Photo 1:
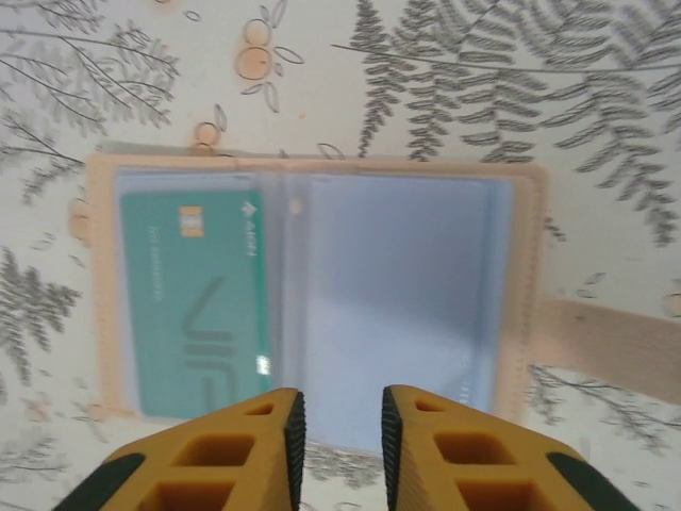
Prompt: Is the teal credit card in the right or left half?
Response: Left

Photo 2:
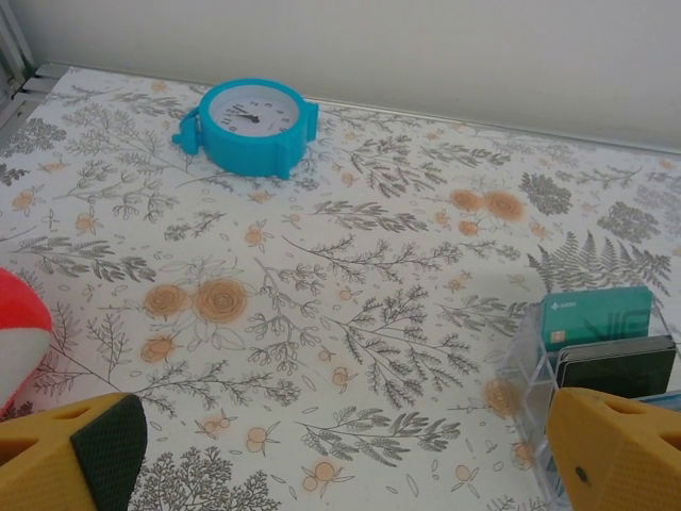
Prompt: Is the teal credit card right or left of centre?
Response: Right

